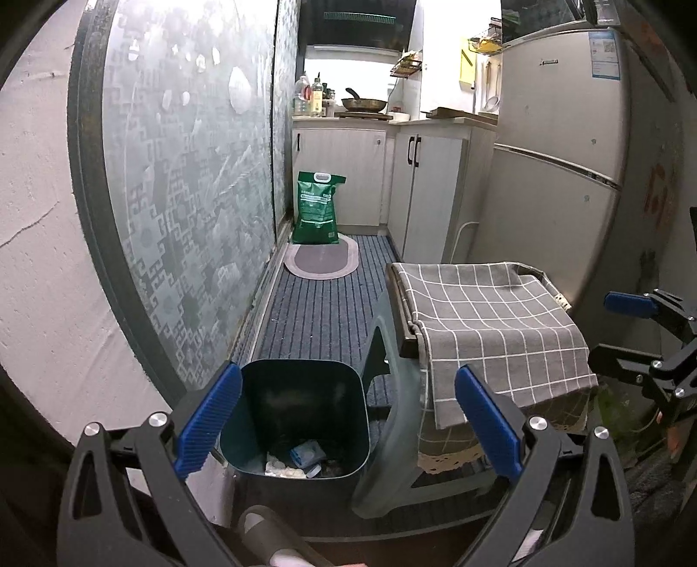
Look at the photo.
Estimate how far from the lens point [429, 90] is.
roughly 1178 millimetres
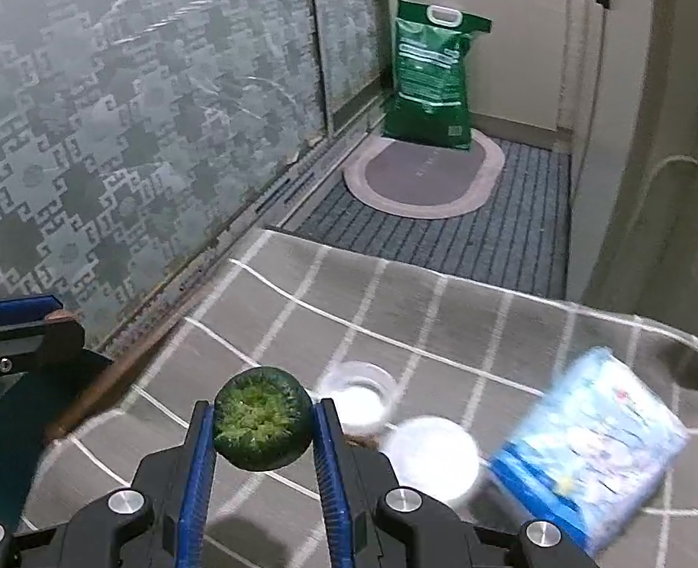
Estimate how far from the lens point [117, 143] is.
roughly 547 millimetres
